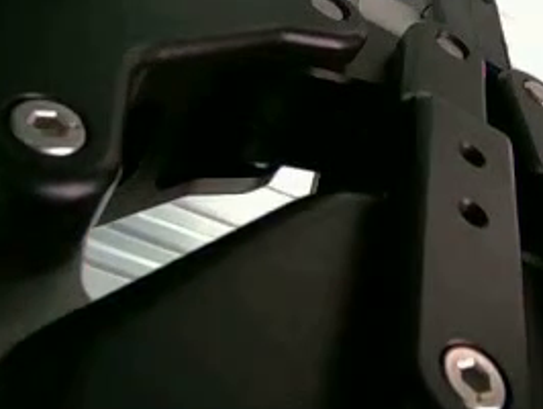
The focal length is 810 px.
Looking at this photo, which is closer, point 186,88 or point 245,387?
point 245,387

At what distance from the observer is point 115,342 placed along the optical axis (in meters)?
0.068

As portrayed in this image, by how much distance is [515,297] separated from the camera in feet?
0.263

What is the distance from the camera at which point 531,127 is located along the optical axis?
0.120 metres

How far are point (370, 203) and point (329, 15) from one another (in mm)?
35

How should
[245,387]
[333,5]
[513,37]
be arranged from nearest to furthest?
[245,387] < [333,5] < [513,37]

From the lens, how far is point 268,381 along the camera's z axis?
0.232 feet

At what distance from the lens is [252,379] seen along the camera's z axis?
0.231 feet

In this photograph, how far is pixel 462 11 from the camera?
145mm

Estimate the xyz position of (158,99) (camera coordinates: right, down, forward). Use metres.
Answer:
(-0.013, -0.013, 0.100)

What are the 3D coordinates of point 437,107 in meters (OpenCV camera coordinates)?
(0.022, -0.013, 0.103)

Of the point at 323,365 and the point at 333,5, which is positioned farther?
the point at 333,5

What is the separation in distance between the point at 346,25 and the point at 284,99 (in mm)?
14

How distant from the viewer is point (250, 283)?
0.257 ft

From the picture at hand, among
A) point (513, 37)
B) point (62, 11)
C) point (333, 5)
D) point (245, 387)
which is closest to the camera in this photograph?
point (245, 387)

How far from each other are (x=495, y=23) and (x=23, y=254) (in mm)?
101

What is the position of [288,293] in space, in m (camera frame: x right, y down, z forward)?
(0.002, 0.008, 0.079)

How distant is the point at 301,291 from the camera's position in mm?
80

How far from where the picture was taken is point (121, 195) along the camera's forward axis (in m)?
0.101

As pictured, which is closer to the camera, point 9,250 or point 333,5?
point 9,250

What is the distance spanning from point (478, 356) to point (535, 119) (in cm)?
6.3

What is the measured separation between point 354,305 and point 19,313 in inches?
1.22
